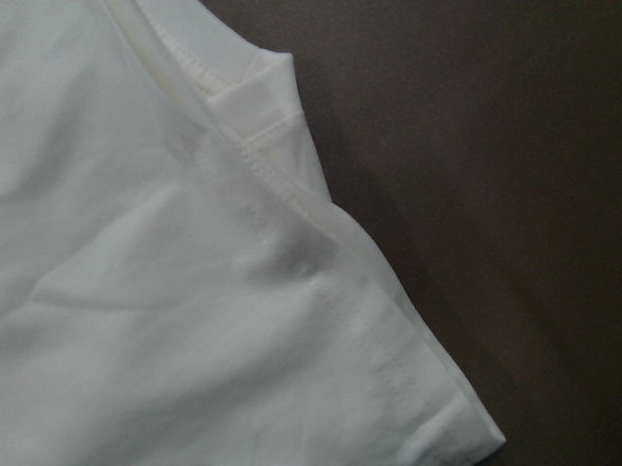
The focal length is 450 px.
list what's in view A piece of white stitched fabric, like a garment, and a plain dark brown surface.
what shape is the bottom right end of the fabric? It narrows to a pointed corner.
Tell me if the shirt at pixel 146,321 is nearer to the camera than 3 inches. No
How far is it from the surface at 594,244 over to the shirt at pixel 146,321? 6.7 inches
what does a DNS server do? translates domain names to IP addresses
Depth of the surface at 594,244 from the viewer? 6.6 inches
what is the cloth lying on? a dark brown surface
